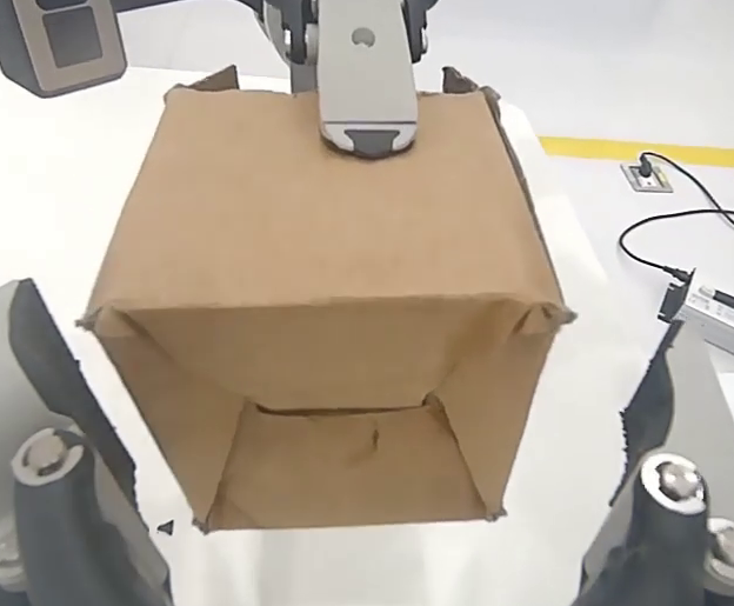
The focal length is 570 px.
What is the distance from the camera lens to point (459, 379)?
0.109 metres

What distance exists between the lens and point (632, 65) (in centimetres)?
210.5

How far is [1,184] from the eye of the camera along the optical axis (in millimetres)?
421

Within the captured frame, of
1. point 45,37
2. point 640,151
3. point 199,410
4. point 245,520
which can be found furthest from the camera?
point 640,151

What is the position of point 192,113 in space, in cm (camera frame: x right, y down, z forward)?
(-4.0, -4.4, 12.9)

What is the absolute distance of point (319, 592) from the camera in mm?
264

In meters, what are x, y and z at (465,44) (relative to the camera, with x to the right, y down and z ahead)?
(0.375, -0.988, 2.123)

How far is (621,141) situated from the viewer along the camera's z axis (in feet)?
5.729

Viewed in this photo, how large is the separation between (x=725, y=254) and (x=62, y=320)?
1567mm

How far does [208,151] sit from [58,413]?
6.2 centimetres

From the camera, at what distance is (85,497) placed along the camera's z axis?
72 mm

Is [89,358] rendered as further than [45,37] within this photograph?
Yes

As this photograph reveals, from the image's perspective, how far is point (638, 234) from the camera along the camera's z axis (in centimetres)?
145.7

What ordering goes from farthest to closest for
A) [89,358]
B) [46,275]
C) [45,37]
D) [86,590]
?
1. [46,275]
2. [89,358]
3. [45,37]
4. [86,590]

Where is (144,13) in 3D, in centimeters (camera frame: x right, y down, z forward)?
(-80.5, -104.4, 199.2)

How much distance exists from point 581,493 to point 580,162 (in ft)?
5.032

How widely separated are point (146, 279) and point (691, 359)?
0.327 ft

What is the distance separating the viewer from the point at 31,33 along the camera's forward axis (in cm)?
16.6

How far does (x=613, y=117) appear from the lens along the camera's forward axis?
1.846 meters

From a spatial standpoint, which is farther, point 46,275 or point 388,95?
point 46,275

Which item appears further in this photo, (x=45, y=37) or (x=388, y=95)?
(x=45, y=37)

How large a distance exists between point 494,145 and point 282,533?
229mm

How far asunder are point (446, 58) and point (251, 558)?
207.0 cm
